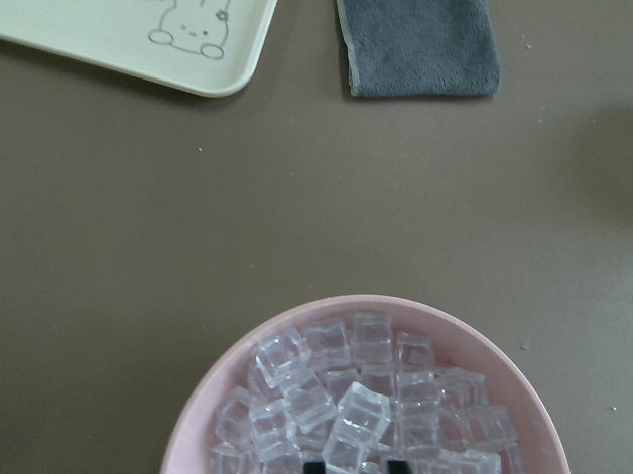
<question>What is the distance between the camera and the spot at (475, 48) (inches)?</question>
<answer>14.8</answer>
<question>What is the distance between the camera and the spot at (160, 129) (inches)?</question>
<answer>13.9</answer>
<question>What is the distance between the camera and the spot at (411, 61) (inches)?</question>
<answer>14.6</answer>
